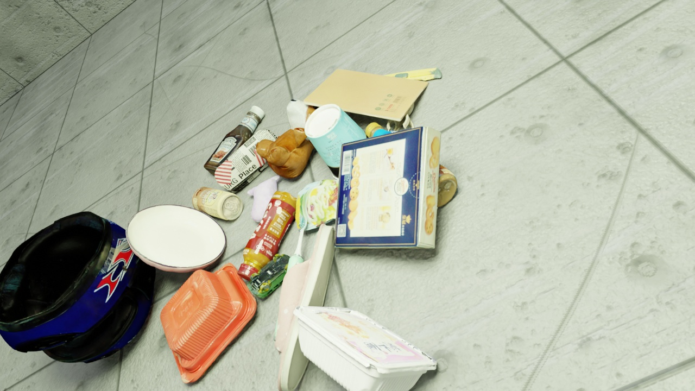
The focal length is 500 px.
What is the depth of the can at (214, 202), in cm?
108.0
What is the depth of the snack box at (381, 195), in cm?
78.7
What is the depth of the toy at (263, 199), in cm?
101.8
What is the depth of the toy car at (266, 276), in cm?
88.2
